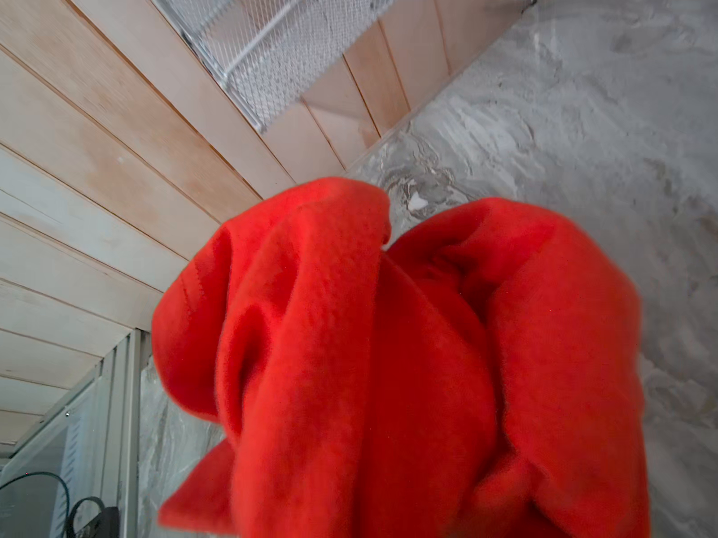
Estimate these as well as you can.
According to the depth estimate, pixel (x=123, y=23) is 238 mm from the camera.
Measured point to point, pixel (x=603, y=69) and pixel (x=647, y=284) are 187 mm apart.
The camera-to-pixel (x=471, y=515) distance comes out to 68 mm.
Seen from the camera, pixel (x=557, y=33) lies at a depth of 306 mm.
